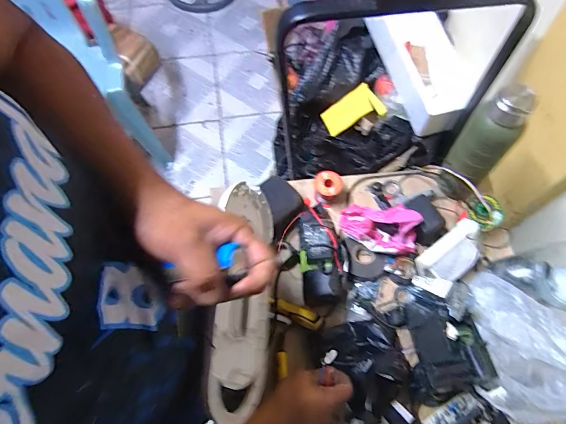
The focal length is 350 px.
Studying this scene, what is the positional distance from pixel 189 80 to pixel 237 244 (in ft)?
5.841

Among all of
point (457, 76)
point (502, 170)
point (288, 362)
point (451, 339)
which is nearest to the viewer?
point (451, 339)

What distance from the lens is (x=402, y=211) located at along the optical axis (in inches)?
24.77

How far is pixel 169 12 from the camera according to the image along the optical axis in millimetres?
2062

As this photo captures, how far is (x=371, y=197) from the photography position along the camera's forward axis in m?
0.721

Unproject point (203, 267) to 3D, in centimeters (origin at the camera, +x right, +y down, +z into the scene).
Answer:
(-5.9, 4.5, 27.9)

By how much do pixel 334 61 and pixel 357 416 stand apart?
3.485ft

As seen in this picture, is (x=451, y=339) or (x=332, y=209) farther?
(x=332, y=209)

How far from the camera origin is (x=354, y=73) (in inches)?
45.66

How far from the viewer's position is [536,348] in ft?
1.521

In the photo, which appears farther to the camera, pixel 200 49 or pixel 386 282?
pixel 200 49

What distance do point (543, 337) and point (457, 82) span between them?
0.803 meters

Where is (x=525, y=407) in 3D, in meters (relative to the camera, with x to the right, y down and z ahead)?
(0.363, 0.292, 0.453)

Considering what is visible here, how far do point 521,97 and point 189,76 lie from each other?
1696mm

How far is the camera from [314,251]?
584mm

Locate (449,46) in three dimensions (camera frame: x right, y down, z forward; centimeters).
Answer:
(49.7, -48.3, 103.3)

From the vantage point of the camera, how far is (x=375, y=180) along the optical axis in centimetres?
73.7

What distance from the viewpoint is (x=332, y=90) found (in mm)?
1199

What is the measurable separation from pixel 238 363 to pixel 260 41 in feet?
6.100

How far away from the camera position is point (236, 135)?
1739mm

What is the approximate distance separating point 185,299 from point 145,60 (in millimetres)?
1742

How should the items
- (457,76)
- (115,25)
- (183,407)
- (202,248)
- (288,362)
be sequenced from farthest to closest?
(115,25) > (457,76) > (288,362) > (183,407) > (202,248)
